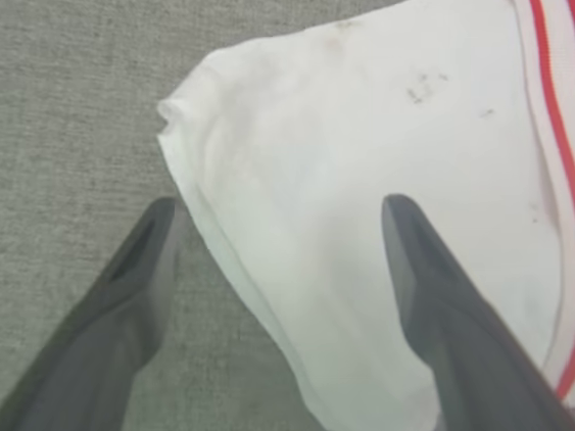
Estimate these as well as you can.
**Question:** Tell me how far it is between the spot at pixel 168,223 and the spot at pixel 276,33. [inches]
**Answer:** ~3.3 inches.

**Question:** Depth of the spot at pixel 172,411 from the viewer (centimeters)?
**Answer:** ~13.9 centimeters.

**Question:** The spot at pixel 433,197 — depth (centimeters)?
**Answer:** ~14.0 centimeters.

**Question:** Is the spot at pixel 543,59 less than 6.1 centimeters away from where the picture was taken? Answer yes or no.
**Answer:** No.

